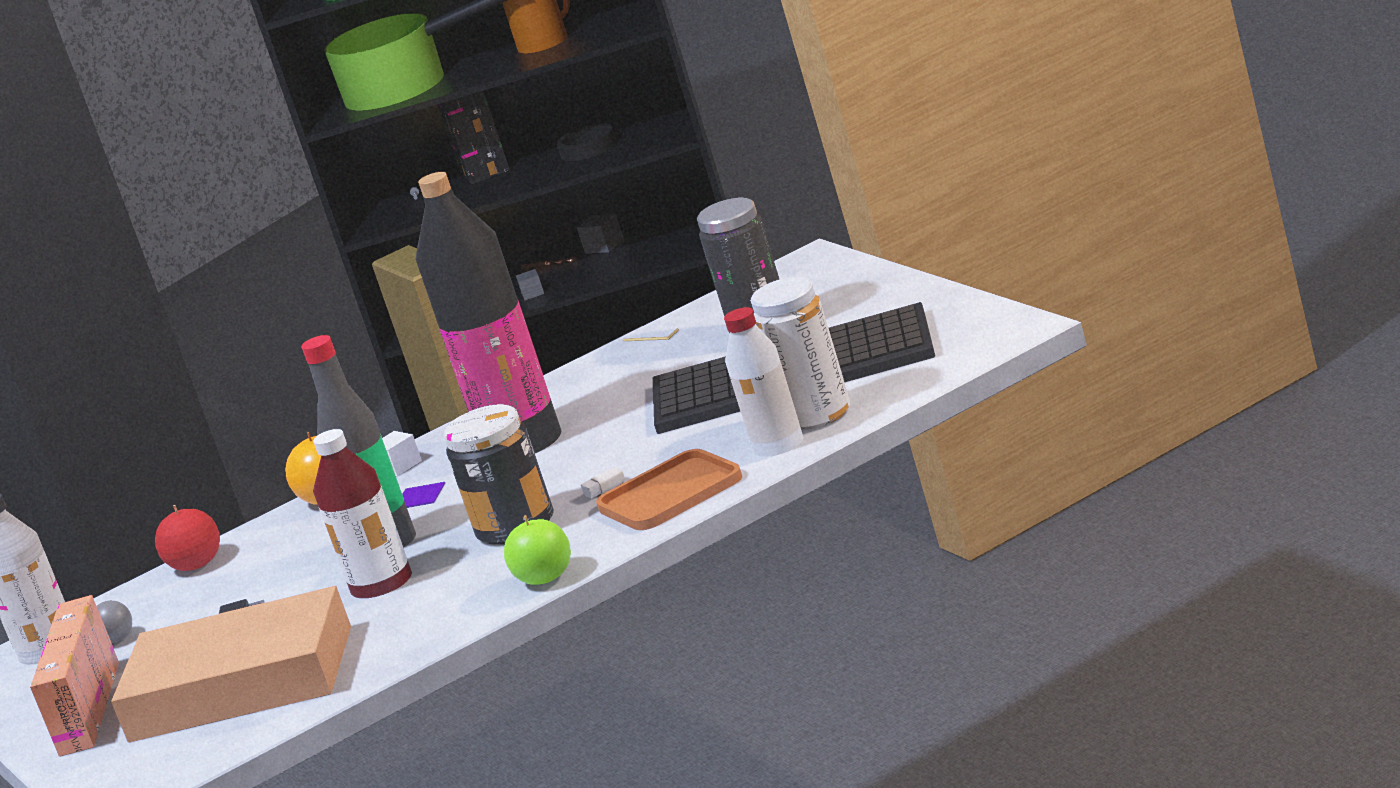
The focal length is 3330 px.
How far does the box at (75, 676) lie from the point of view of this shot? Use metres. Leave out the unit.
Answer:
3.2
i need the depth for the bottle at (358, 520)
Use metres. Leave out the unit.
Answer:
3.3
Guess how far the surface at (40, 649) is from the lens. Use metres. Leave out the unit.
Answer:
3.4
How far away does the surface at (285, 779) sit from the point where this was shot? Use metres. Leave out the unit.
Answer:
4.5
